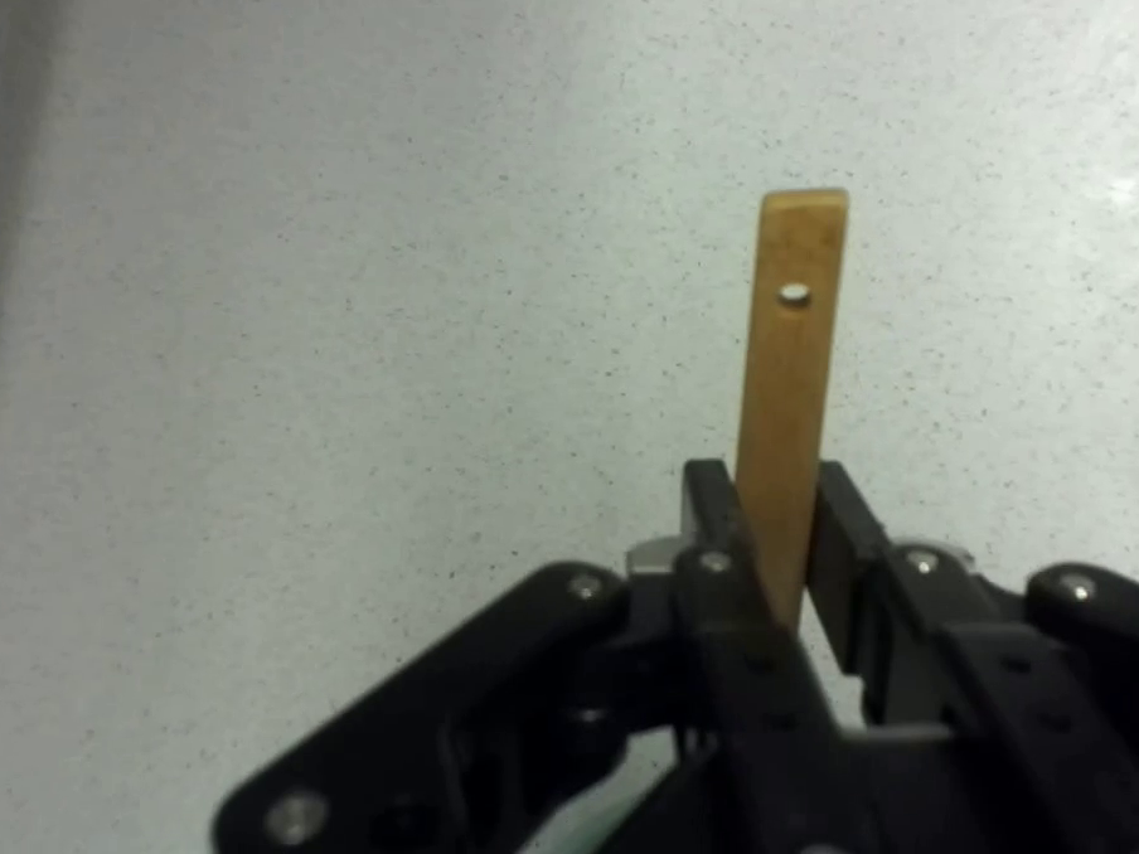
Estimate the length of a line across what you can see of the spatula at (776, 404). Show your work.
Actual size ≈ 1.3 cm
Edge pixels: (742, 401), (824, 409)
Size in the image = √((824 - 742)² + (409 - 401)²) = 82 px
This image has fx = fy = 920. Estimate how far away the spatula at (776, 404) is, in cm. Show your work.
Distance = focal length × actual size / size in the image = 920 × 1.3 / 82 = 14.6 cm
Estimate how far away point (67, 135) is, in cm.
50.3
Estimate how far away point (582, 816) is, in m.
0.351
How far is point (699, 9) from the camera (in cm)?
40.7
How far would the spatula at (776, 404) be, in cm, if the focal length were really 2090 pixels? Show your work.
Distance = focal length × actual size / size in the image = 2090 × 1.3 / 82 = 33.1 cm
